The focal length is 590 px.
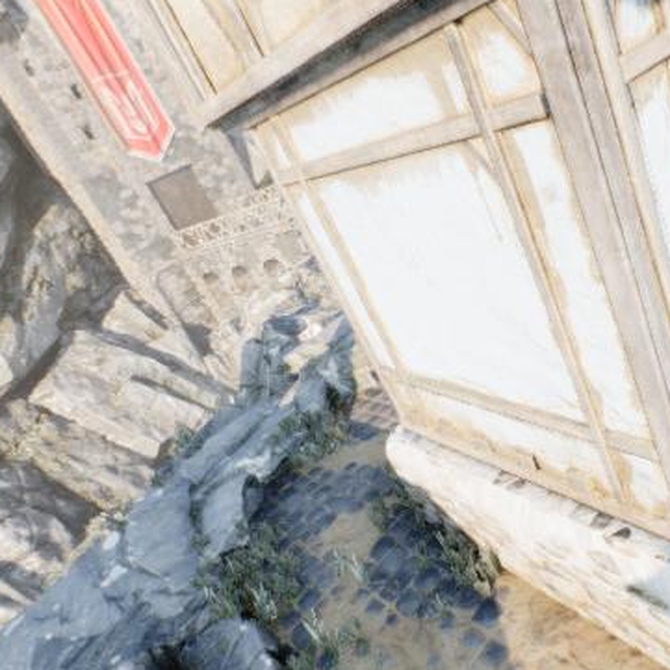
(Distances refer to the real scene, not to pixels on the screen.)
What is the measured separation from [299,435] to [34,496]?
22.6 meters

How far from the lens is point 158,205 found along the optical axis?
34.4 meters

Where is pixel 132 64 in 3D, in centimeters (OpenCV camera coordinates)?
(-1028, -1422, 3381)

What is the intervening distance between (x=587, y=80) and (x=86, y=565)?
26.3 ft

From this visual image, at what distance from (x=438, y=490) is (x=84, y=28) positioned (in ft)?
113

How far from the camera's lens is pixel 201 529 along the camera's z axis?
24.3 ft

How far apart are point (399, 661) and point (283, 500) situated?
3.16m

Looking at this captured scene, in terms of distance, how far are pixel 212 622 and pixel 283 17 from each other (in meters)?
5.15

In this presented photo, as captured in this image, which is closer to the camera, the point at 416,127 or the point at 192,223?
the point at 416,127

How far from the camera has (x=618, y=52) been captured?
2.13 metres

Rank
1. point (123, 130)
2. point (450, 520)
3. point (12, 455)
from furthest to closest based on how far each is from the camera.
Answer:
point (123, 130) → point (12, 455) → point (450, 520)

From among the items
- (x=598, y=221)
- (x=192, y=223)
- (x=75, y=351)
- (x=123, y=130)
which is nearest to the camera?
(x=598, y=221)

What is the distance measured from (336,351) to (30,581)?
21080 millimetres

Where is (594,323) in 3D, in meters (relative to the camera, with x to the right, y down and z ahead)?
(1.25, -0.05, 2.69)

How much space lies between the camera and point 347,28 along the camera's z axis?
2621mm

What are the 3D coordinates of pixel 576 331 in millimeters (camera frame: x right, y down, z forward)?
(1220, -17, 2831)

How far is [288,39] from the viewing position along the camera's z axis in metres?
3.06

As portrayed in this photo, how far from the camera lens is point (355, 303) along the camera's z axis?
16.0ft

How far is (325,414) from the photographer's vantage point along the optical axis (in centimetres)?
866

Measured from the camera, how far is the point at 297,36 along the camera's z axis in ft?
9.75

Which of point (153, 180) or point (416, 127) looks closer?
point (416, 127)

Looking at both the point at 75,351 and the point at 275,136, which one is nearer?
the point at 275,136

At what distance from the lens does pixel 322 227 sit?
4585 mm
